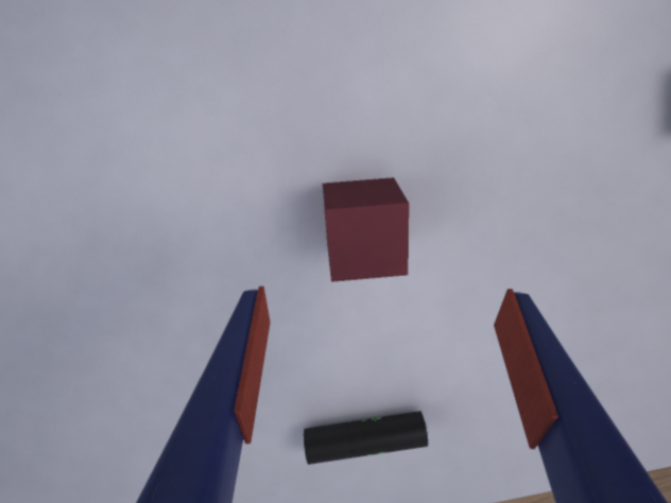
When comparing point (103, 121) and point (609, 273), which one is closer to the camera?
point (103, 121)

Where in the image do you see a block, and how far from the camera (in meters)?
[366,229], 0.162 meters

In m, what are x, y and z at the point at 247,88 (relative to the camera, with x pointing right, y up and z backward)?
(-0.033, 0.061, -0.166)

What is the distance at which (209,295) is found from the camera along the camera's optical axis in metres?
0.205

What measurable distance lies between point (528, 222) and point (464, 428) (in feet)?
0.422

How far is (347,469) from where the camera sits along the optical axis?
0.266 metres

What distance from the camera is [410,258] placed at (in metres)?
0.203

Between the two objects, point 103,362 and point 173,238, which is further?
point 103,362

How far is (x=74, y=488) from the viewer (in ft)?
0.846

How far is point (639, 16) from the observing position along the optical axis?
0.164m

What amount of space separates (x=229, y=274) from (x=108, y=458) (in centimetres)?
14.0

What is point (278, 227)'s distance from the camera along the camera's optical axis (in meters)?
0.192

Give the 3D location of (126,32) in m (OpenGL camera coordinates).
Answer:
(-0.073, 0.076, -0.155)

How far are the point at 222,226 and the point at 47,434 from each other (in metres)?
0.158

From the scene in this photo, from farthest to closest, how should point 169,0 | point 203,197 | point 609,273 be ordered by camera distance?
point 609,273 > point 203,197 > point 169,0

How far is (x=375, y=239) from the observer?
16.4 centimetres

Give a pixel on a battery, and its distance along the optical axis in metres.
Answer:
(365, 437), 0.233 metres

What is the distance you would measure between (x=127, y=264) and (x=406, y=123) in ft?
0.436

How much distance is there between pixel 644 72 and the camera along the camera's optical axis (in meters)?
0.173
